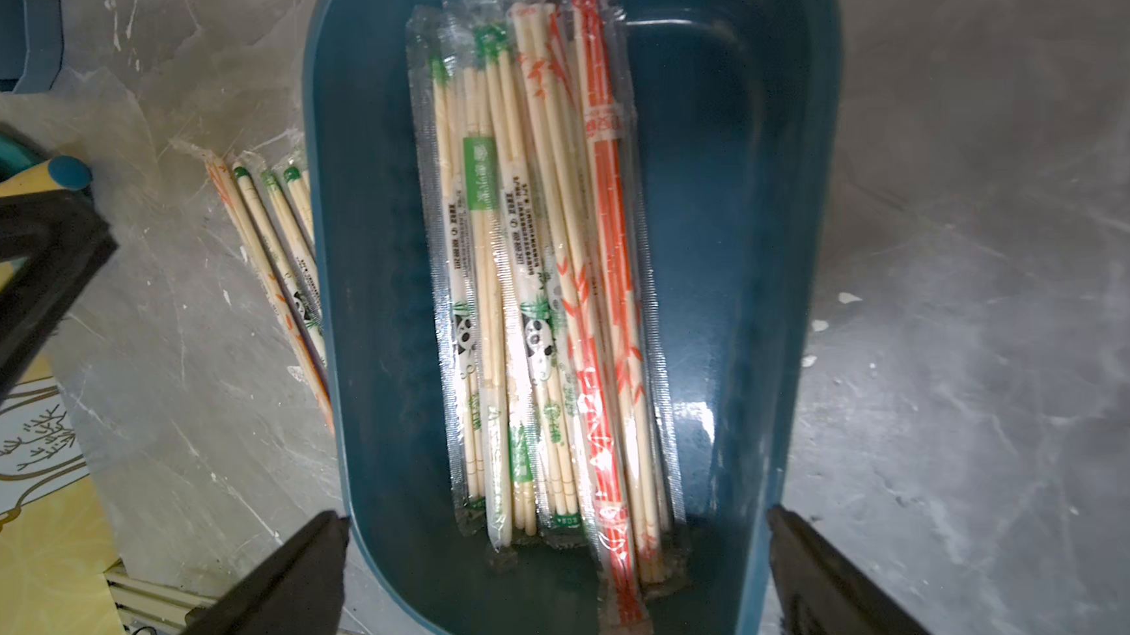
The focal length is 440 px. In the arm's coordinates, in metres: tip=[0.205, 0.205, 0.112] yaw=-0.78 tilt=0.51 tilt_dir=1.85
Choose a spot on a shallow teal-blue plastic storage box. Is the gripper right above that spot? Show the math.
Shallow teal-blue plastic storage box: at (735, 196)
Spot straight below the gripper: (645, 370)
Offset right in the picture ≈ 0.027 m
Offset up in the picture ≈ 0.065 m
Picture right, in the arm's axes = (cos(yaw), sin(yaw)) = (cos(-0.78), sin(-0.78)) = (0.711, -0.703)
Picture up, in the arm's axes = (-sin(yaw), cos(yaw)) = (0.703, 0.711)
Move = offset right × picture right + offset up × picture up = 0.027 × (0.711, -0.703) + 0.065 × (0.703, 0.711) = (0.065, 0.027) m
Goal = tip + move = (0.205, 0.205) + (0.065, 0.027) = (0.270, 0.232) m
Distance to move = √(0.065² + 0.027²) = 0.070 m
Lined up (within 0.02 m)? 0.070 ≥ 0.02, so no
